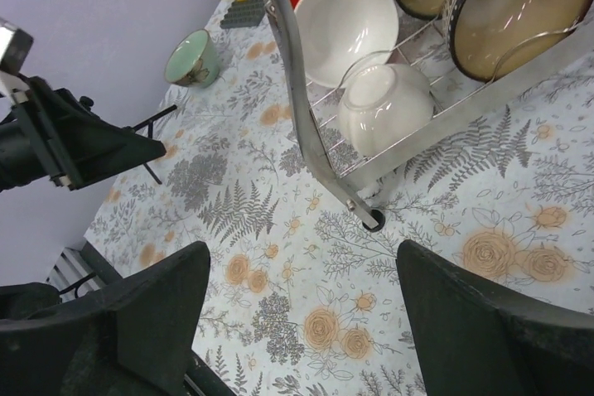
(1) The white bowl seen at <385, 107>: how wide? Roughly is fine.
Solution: 92 mm.
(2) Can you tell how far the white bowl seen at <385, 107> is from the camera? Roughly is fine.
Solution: 315 mm.
